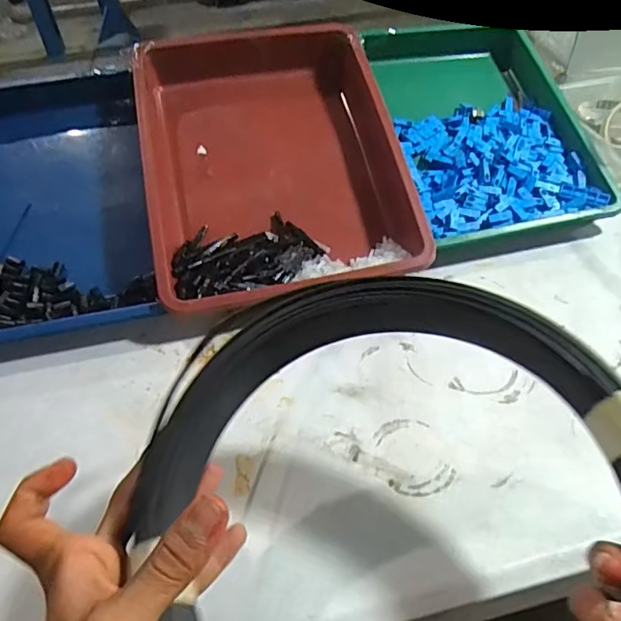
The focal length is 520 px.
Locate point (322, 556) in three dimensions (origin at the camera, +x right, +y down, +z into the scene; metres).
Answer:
(0.008, 0.161, 0.340)

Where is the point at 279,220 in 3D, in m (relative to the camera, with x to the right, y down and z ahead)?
(-0.033, -0.097, 0.560)

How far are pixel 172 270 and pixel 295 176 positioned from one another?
0.188 meters

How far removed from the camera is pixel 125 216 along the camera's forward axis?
0.569 metres

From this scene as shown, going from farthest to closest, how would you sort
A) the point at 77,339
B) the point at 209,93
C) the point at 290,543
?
the point at 209,93 > the point at 77,339 > the point at 290,543

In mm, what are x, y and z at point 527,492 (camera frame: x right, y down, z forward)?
(150, 125, 359)

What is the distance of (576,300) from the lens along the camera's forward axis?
496 mm

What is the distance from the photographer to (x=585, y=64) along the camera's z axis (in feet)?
2.140

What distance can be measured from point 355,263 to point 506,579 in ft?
1.042

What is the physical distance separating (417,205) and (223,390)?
310mm

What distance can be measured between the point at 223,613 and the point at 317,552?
0.225ft

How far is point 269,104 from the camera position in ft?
2.068

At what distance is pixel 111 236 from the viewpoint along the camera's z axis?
54.6 centimetres

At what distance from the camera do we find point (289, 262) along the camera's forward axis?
52.8cm

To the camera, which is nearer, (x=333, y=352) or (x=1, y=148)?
(x=333, y=352)

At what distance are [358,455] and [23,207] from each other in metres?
0.441

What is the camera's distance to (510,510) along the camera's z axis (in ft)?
1.155

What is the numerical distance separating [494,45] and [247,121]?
36.2 cm

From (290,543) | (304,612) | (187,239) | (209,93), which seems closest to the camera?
(304,612)

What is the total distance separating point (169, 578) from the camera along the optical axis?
8.03 inches

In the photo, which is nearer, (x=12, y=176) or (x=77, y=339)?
(x=77, y=339)

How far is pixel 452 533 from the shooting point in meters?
0.344
